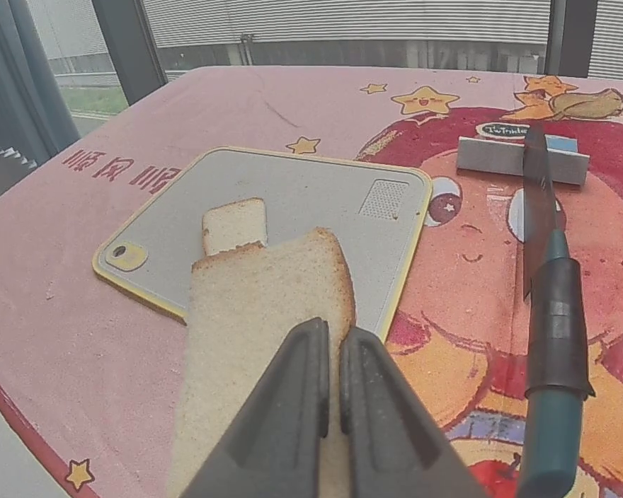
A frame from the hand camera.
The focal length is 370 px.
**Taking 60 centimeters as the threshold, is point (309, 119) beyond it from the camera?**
No

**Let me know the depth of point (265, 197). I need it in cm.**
33.1 centimeters

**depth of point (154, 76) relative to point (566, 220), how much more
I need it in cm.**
108.2 centimeters

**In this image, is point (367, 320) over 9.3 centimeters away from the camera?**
Yes

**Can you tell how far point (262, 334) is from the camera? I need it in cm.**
10.2 centimeters

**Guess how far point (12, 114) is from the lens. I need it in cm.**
151.7 centimeters

